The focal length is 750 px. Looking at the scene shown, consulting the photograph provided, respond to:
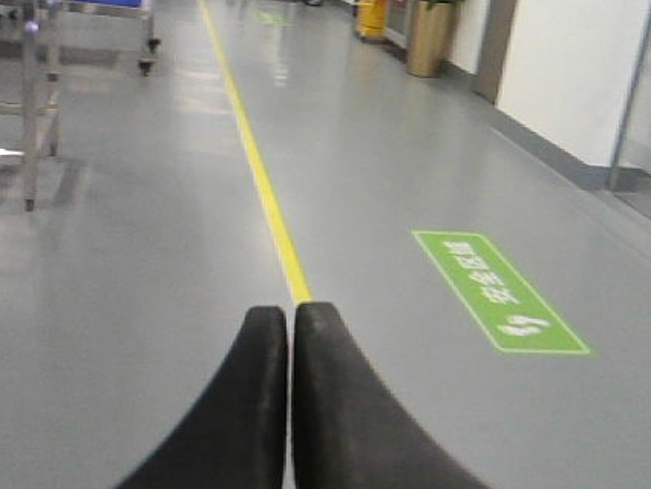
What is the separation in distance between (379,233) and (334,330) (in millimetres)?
2763

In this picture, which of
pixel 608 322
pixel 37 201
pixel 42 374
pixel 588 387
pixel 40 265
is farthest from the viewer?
pixel 37 201

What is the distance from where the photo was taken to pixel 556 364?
217.3 centimetres

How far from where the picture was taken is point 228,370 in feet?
0.321

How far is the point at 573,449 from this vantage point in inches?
72.11

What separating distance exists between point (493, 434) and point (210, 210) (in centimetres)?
137.7

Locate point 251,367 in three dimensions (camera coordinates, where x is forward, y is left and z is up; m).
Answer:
(0.099, 0.009, -0.016)

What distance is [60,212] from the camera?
8.576 feet

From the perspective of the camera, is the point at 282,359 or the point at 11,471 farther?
the point at 11,471

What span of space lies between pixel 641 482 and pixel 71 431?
1.265 metres

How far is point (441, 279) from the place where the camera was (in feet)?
8.357

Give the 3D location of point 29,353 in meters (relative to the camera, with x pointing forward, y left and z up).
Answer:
(1.868, 0.723, -0.265)

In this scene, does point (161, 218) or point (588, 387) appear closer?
point (588, 387)

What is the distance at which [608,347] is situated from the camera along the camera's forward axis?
2.308 metres

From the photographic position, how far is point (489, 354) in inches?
85.51

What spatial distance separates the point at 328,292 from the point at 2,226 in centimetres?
108.4

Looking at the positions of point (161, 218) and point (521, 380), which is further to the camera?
point (161, 218)

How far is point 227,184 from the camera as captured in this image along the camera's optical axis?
3.071 meters

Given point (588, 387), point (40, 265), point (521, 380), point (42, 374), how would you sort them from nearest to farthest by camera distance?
point (588, 387) < point (42, 374) < point (521, 380) < point (40, 265)

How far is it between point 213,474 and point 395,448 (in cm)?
1.9

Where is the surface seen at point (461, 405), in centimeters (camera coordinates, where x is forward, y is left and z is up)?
(193.1, -33.3, -39.1)

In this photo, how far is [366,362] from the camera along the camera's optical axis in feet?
0.338

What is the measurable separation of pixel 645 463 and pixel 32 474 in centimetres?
134.7
